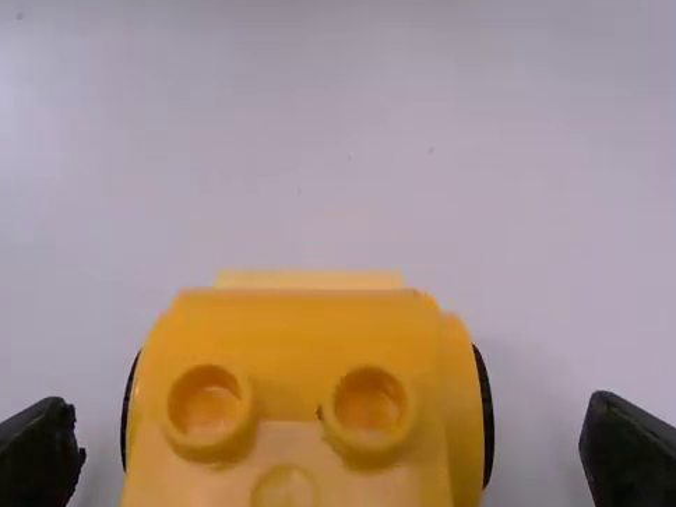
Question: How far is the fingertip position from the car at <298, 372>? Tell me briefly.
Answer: 32 mm in a straight line.

